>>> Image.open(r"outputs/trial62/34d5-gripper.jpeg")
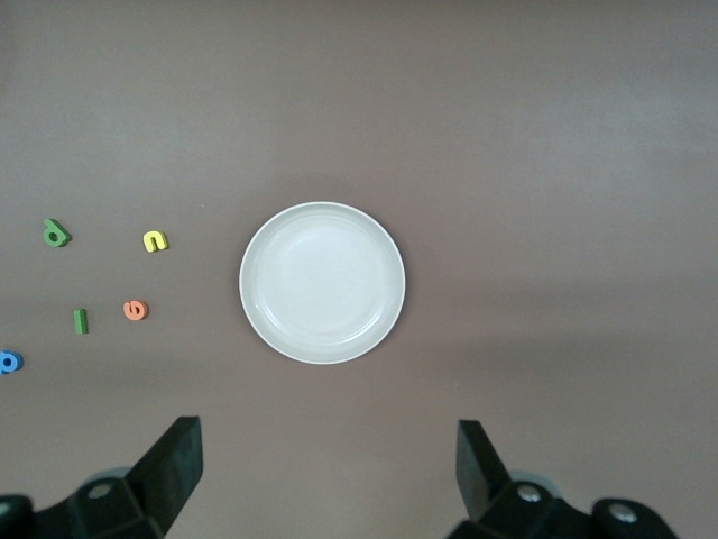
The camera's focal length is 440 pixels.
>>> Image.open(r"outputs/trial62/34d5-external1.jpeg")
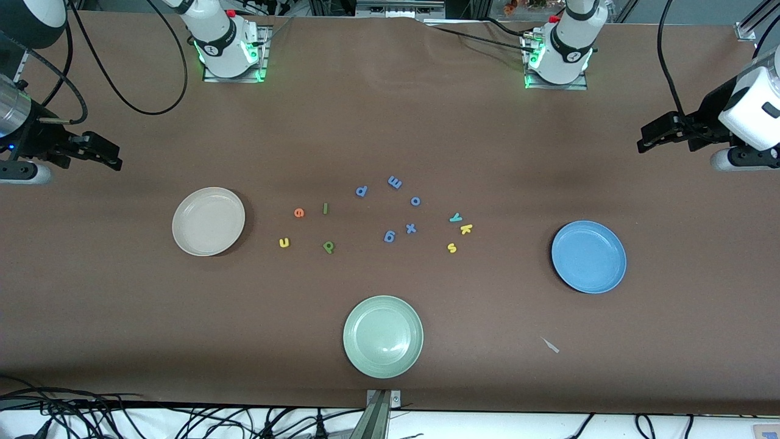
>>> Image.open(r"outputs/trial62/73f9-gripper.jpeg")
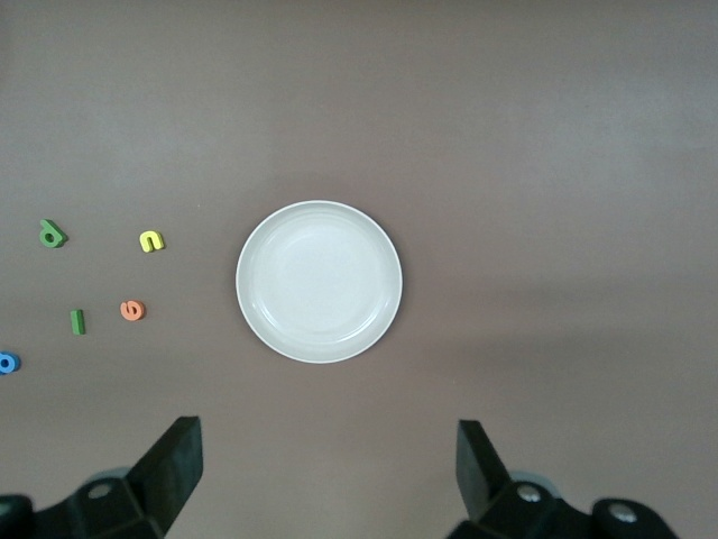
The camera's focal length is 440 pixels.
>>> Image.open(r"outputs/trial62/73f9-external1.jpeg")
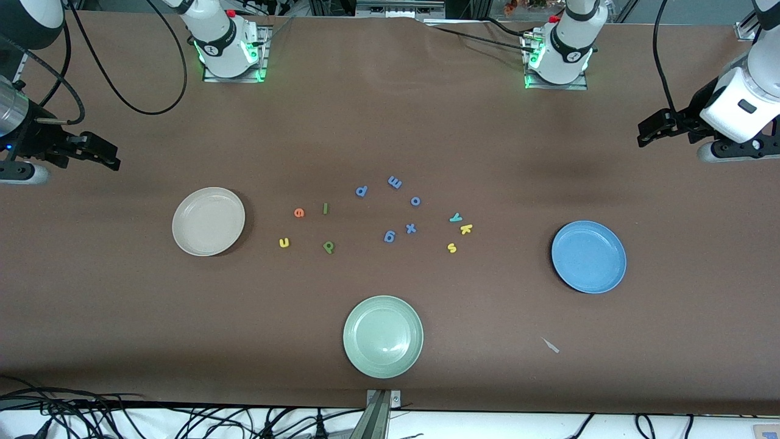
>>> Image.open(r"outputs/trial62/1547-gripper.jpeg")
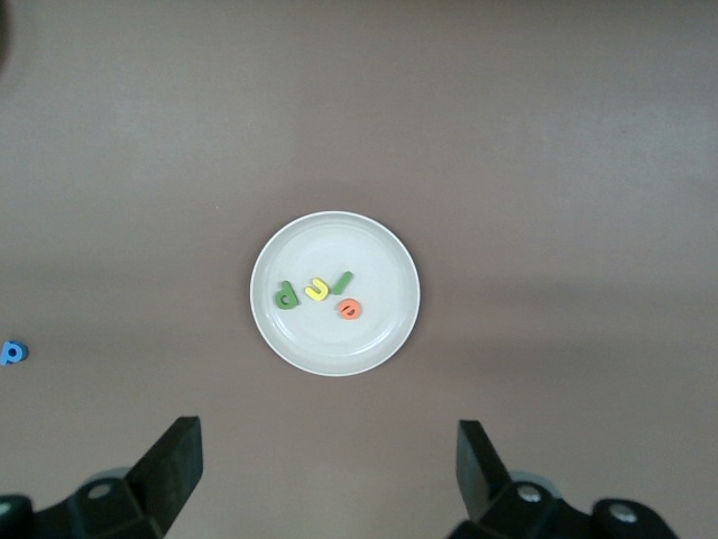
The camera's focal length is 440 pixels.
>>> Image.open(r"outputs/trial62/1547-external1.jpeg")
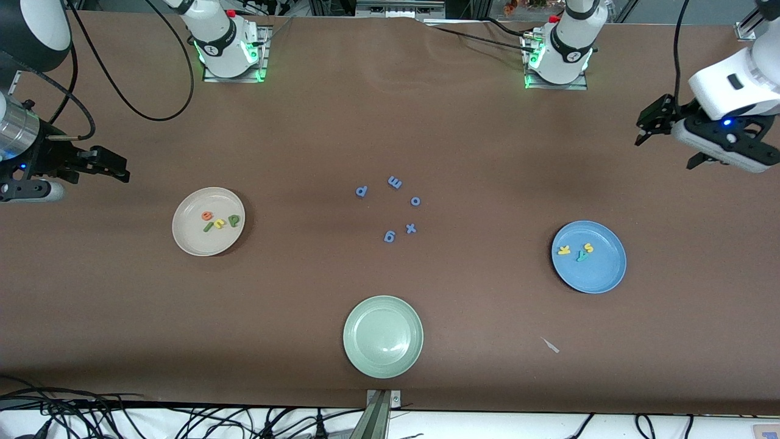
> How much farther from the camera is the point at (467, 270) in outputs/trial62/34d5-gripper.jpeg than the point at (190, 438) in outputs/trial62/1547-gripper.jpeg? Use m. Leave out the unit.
0.406
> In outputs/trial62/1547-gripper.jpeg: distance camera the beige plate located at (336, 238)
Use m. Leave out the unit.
0.515
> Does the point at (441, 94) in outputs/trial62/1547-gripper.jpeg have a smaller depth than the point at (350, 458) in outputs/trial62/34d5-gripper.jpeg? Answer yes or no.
yes
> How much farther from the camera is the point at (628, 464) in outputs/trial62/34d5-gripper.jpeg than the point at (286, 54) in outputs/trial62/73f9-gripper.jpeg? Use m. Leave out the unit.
0.090
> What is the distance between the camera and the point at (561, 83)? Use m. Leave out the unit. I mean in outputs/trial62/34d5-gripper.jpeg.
0.511
